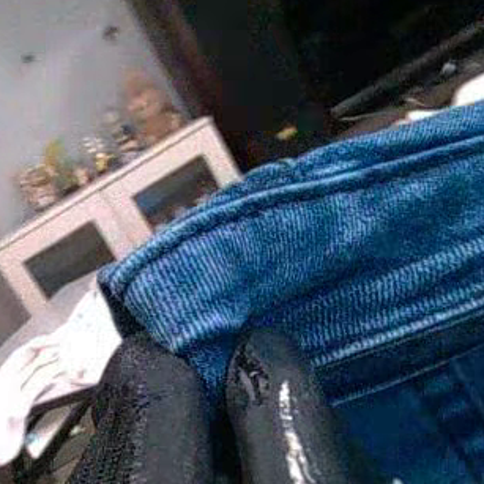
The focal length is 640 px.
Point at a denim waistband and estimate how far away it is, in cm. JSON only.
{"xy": [383, 237], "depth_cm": 10.4}
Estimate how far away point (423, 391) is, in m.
0.118
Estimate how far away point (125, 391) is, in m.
0.078
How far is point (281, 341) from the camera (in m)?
0.087
